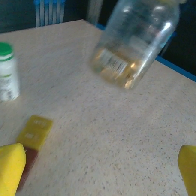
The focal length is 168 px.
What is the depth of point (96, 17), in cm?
76.0
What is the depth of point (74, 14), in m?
0.709
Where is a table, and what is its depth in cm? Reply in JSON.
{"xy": [111, 132], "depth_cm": 33.2}
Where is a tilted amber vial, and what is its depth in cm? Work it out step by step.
Pixel: (137, 41)
Edge pixels: (110, 16), (165, 43)
Size in pixels = sqrt((165 - 110)^2 + (43 - 16)^2) = 61 px
Physical size ≈ 4.9 cm
Distance = focal length * physical size / size in pixels = 168 * 4.9 / 61 = 13.5 cm
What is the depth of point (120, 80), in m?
0.138
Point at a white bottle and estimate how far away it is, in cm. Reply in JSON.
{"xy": [2, 72], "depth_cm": 28.1}
